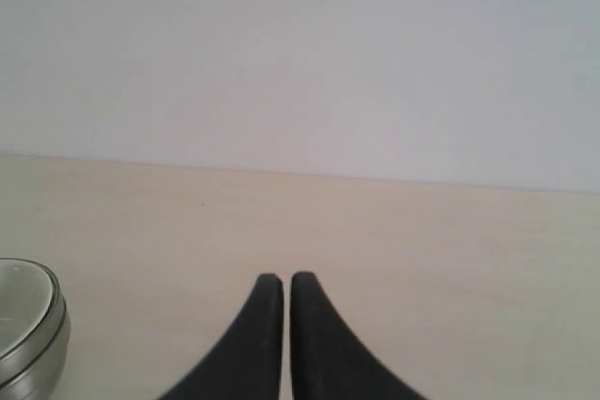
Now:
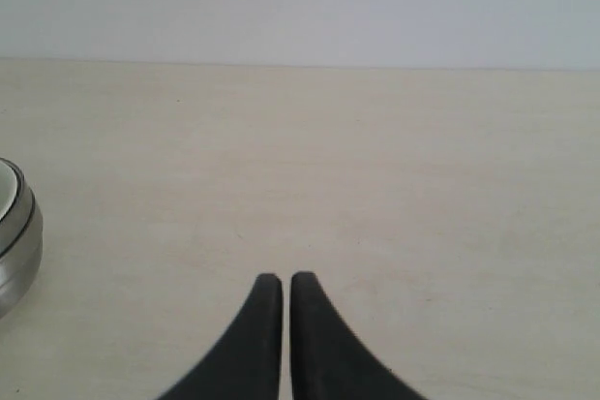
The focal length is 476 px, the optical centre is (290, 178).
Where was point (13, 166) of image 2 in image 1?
[50, 272]
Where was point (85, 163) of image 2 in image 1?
[112, 264]
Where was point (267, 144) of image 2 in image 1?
[288, 251]
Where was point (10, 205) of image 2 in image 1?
[44, 313]
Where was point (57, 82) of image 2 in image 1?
[92, 182]
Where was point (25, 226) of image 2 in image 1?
[56, 334]
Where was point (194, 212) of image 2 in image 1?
[214, 320]
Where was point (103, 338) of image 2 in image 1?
out of view
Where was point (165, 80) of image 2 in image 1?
[192, 183]
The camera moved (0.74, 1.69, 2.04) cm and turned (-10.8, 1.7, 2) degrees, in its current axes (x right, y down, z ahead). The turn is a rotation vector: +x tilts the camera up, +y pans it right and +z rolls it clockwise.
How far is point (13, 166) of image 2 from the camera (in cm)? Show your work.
Same point in image 1: (50, 272)
Lens distortion: small
With the camera's turn undone = (50, 272) rotated by (10.8, -1.7, -2) degrees = (39, 190)
Shift in x = 39 - 13 = 26 px
Pixels from centre = 39 - 290 = -251 px
Depth = (focal length * move right - pixels from centre * move ahead) / shift = (476 * 0.74 - (-251) * 2.04) / 26 = (352.24 - (-512.04)) / 26 = 864.28 / 26 = 33.2 cm
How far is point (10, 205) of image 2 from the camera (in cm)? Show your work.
Same point in image 1: (44, 313)
Lens distortion: small
With the camera's turn undone = (44, 313) rotated by (10.8, -1.7, -2) degrees = (38, 230)
Shift in x = 38 - 10 = 28 px
Pixels from centre = 38 - 290 = -252 px
Depth = (focal length * move right - pixels from centre * move ahead) / shift = (476 * 0.74 - (-252) * 2.04) / 28 = (352.24 - (-514.08)) / 28 = 866.32 / 28 = 30.9 cm
